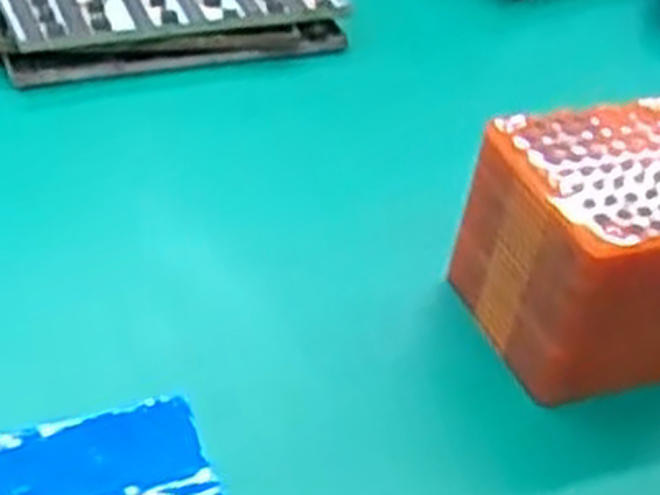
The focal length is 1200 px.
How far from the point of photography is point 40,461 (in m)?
0.41

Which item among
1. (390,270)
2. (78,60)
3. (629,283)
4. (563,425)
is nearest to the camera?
(629,283)

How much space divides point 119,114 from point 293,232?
11.5 centimetres

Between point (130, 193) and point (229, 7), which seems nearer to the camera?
point (130, 193)

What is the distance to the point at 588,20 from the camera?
705 mm

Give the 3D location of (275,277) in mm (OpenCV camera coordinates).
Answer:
(-23, 12, 503)

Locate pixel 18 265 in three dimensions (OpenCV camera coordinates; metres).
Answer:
(-0.126, 0.007, 0.483)

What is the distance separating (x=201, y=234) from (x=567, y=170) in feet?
0.52

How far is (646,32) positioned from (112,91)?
0.32 metres

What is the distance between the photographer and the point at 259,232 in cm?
52.6

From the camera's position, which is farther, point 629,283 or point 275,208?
point 275,208

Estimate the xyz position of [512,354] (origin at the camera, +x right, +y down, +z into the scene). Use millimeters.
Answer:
(71, 41, 469)

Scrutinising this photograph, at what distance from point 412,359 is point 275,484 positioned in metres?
0.09

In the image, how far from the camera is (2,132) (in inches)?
21.95

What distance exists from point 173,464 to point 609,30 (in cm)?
40.5

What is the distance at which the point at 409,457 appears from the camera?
43.7 centimetres

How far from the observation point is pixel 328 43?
2.133 ft

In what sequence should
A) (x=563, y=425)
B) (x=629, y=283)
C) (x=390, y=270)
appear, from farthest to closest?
(x=390, y=270)
(x=563, y=425)
(x=629, y=283)

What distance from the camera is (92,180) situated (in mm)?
531

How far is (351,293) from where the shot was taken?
1.651 ft

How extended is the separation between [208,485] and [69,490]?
0.05 m

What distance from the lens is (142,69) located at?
1.989ft

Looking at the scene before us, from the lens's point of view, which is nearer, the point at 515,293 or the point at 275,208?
the point at 515,293
